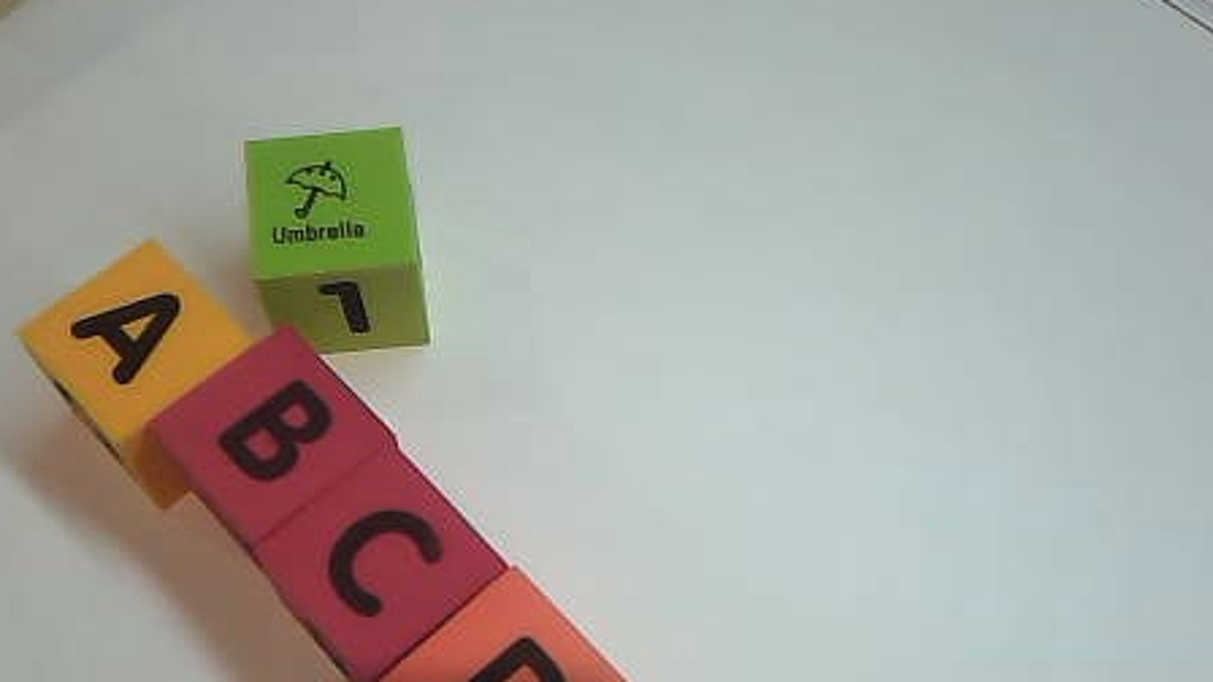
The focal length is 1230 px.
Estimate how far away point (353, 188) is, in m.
0.387
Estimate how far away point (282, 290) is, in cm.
38.1
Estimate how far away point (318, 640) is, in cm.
36.3
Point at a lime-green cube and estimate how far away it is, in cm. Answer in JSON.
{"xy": [337, 228], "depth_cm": 38.1}
